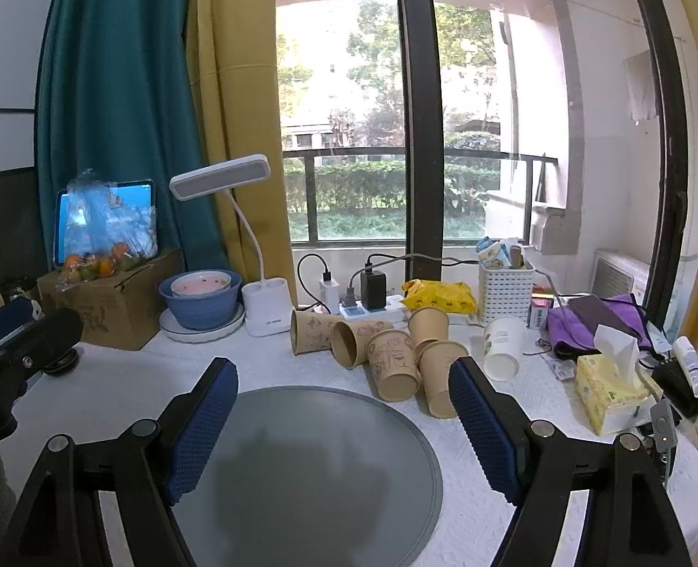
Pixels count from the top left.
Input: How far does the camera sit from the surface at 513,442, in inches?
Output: Somewhere near 2.8in.
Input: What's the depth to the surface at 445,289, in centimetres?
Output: 60.8cm or so.
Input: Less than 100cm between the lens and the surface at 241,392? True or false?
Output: true
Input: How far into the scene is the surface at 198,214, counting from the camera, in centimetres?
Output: Its depth is about 60.4cm.
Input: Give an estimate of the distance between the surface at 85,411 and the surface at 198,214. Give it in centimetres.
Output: 42.6cm or so.
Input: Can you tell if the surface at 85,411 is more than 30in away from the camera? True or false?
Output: false
